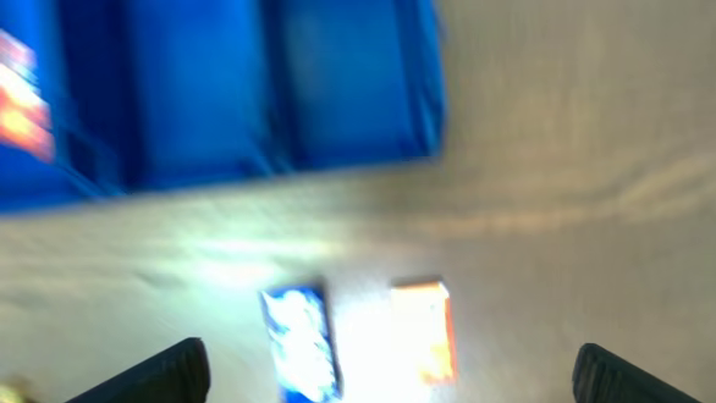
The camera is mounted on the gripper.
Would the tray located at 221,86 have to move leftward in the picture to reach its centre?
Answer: No
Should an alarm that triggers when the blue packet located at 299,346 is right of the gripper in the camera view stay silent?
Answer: Yes
